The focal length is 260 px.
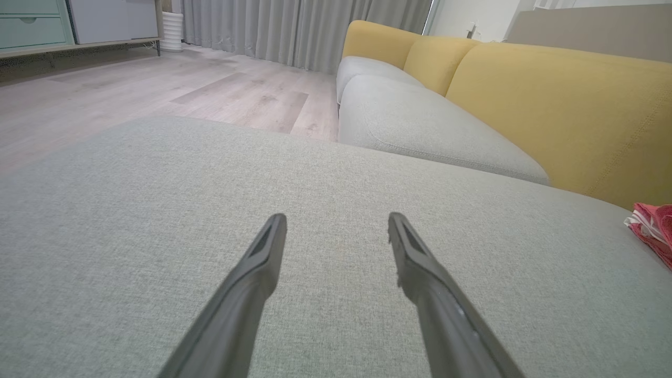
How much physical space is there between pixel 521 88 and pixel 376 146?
71.1cm

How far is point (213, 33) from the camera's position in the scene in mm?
3199

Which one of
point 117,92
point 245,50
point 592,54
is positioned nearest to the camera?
point 592,54

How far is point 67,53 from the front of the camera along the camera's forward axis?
1.770m

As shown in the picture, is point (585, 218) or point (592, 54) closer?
point (585, 218)

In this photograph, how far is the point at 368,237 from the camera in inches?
9.63

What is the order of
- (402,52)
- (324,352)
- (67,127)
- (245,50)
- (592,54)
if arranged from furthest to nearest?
(245,50) > (402,52) > (67,127) > (592,54) > (324,352)

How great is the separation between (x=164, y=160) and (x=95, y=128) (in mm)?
1132

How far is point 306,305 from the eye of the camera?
0.589 feet

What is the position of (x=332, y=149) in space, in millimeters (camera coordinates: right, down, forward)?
(-6, -82, 413)

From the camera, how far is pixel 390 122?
0.709 metres

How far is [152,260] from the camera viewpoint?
183 mm

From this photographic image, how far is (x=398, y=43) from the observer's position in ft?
8.053

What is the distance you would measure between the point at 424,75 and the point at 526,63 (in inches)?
40.79

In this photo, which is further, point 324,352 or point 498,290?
point 498,290

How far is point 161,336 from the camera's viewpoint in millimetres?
148

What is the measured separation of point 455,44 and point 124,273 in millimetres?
1959

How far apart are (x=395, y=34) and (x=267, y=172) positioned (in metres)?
2.725

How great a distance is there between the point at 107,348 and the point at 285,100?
199.4 centimetres

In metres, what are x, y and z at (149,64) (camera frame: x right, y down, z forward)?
(-1.523, -1.111, 2.034)

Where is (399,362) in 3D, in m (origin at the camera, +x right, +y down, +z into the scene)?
(0.041, 0.105, 0.164)

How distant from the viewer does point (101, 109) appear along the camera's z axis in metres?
1.193

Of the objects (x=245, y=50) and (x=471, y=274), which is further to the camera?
(x=245, y=50)
